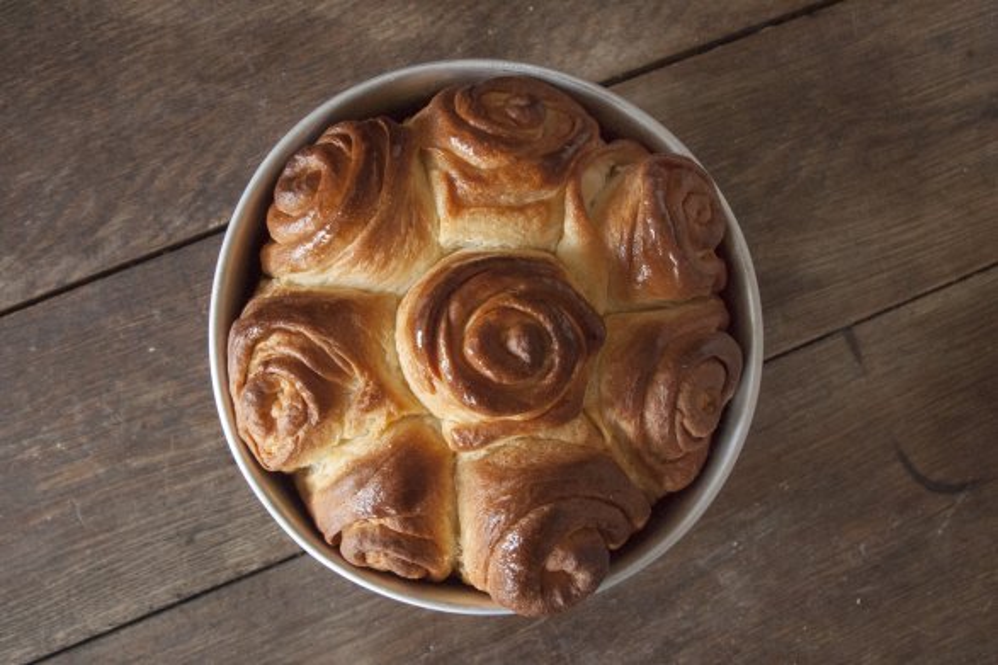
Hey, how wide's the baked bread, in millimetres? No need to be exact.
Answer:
About 210 mm.
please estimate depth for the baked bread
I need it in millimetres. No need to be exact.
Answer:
About 599 mm.
